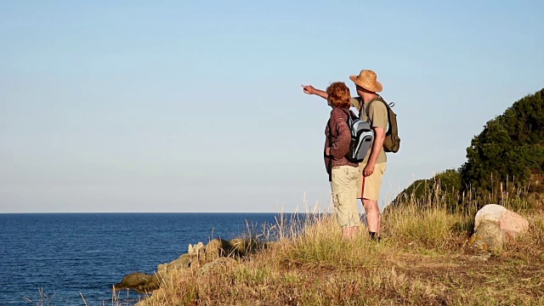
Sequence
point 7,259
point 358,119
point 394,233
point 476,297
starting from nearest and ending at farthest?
point 476,297, point 358,119, point 394,233, point 7,259

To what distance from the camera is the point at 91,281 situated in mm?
49188

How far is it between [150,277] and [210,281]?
35.6 m

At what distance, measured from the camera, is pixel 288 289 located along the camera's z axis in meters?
6.92

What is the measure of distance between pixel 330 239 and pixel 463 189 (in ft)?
28.4

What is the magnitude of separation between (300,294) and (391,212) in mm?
5277

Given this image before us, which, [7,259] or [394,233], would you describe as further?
[7,259]

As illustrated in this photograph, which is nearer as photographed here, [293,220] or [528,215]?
[293,220]

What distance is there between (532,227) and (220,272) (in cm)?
517

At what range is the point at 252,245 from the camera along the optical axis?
11.7 meters

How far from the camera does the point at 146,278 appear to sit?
42219 mm

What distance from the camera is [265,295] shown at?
6797mm

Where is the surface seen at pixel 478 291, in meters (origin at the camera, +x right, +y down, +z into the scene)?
(2.09, 1.39, 6.88)

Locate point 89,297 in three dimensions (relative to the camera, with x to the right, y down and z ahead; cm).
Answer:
(-1084, 857, 4053)

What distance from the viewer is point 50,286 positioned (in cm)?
4725

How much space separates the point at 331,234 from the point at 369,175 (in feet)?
3.57

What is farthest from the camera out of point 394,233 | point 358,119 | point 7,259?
point 7,259

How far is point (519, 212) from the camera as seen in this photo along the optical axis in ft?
40.0

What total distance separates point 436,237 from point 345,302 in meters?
4.38

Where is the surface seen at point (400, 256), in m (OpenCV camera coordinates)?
(1.78, 1.42, 9.40)

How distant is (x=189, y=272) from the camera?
26.9 ft

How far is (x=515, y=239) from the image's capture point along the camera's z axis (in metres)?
9.95

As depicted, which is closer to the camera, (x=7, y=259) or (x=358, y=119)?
(x=358, y=119)
